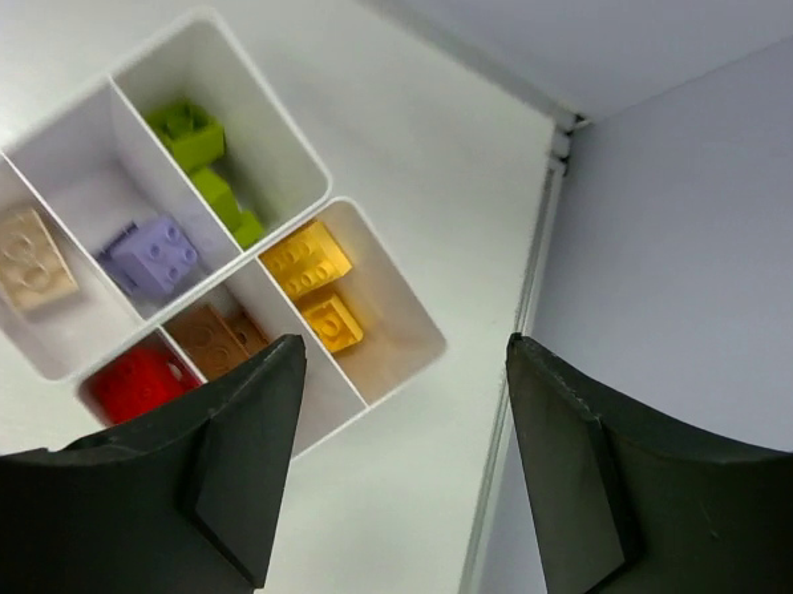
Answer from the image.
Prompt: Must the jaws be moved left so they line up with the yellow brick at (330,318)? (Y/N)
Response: Y

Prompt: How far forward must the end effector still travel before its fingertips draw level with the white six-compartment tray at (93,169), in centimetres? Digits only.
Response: 15.8

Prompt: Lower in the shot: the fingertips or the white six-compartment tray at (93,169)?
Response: the fingertips

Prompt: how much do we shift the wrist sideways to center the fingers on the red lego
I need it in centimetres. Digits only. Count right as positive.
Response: -13.5

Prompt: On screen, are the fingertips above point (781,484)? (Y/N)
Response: Y

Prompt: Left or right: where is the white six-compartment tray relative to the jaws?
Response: left

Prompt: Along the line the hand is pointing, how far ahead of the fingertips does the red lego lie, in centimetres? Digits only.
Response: 5.5

